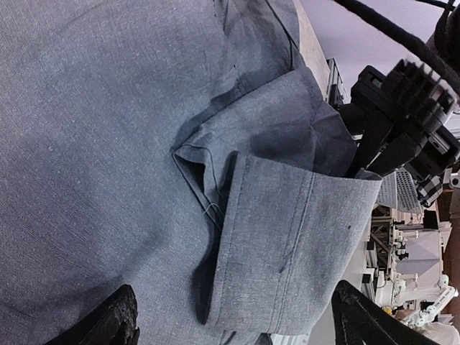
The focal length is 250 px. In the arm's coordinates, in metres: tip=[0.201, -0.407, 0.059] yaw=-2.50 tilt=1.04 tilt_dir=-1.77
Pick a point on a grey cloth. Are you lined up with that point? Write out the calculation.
Grey cloth: pixel (176, 154)
Going straight down, the gripper lands at: (165, 280)
Gap right in the image ≈ 0.004 m
Gap up in the image ≈ 0.068 m
Image right, in the arm's axes = (cos(yaw), sin(yaw)) = (cos(-2.50), sin(-2.50)) = (-0.801, -0.598)
Image up, in the arm's axes = (-sin(yaw), cos(yaw)) = (0.598, -0.801)
Move = gap right · image right + gap up · image up = 0.004 · (-0.801, -0.598) + 0.068 · (0.598, -0.801) = (0.037, -0.057) m
New position = tip + move = (0.201, -0.407) + (0.037, -0.057) = (0.238, -0.464) m
Length of the move = √(0.037² + (-0.057)²) = 0.068 m
Lined up (within 0.02 m)? 0.068 ≥ 0.02, so no
